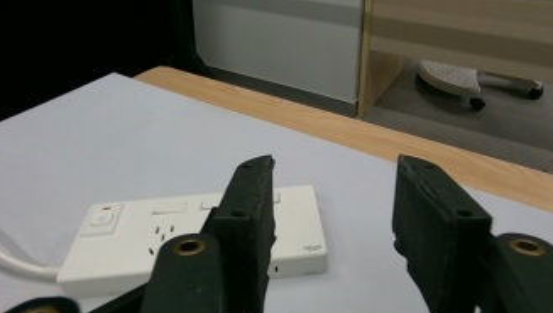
**Question:** What is the true 3D distance from the spot at (482, 65) to the spot at (339, 66)? Round it. Say it as you would aloud.
**Answer:** fifty-six centimetres

**Question:** farther from camera: the spot at (472, 58) or the spot at (339, 66)?
**Answer:** the spot at (339, 66)

**Question:** camera to the spot at (293, 295) longer than camera to the spot at (217, 7)? Answer yes or no.
**Answer:** no

**Question:** Is it the spot at (391, 87) or the spot at (17, 285) that's closer to the camera?
**Answer:** the spot at (17, 285)

**Question:** distance from camera to the spot at (482, 65)? Round it. Say it as you would aloud.
**Answer:** one hundred twenty-six centimetres

